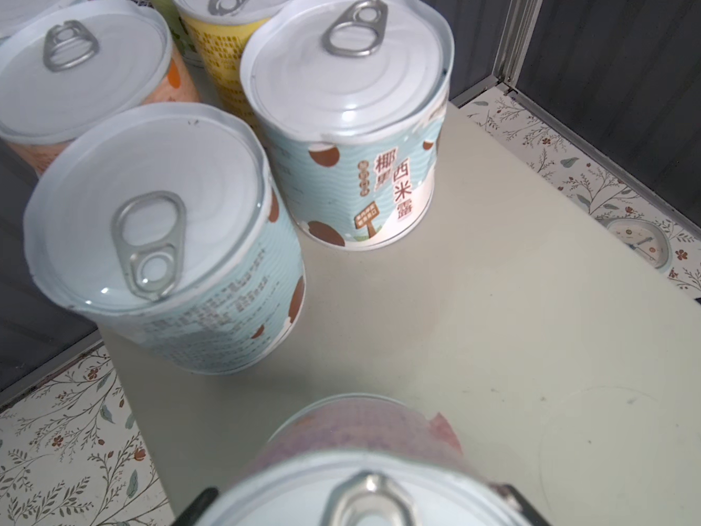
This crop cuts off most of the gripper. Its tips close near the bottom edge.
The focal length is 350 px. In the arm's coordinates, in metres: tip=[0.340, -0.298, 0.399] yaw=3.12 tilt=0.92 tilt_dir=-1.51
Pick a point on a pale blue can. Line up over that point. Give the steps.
Pale blue can: pixel (157, 244)
Spot straight below the gripper: (364, 503)
Error right in the image ≈ -0.054 m
Error up in the image ≈ 0.065 m
Image right, in the arm's axes = (cos(yaw), sin(yaw)) = (cos(3.12), sin(3.12)) = (-1.000, 0.022)
Image up, in the arm's axes = (-sin(yaw), cos(yaw)) = (-0.022, -1.000)
Move = error right · image right + error up · image up = -0.054 · (-1.000, 0.022) + 0.065 · (-0.022, -1.000) = (0.053, -0.066) m
Target = tip + move = (0.340, -0.298) + (0.053, -0.066) = (0.393, -0.364) m
Distance to move = √(0.053² + (-0.066)²) = 0.085 m
Lined up before the move (within 0.02 m)? 0.085 ≥ 0.02, so no
